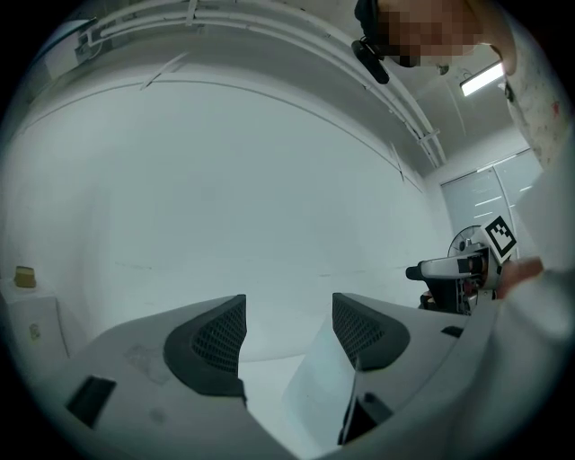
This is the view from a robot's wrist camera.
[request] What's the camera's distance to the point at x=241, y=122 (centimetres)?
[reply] 55.7 centimetres.
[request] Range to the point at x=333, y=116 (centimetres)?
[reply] 92.8 centimetres.
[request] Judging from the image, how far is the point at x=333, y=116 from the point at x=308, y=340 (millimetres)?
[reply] 1531 millimetres.
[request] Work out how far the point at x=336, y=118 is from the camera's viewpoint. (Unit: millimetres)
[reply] 934 millimetres.
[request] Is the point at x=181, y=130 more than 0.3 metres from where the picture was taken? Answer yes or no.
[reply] Yes.
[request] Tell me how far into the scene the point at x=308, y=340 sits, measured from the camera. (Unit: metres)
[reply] 0.479 metres.
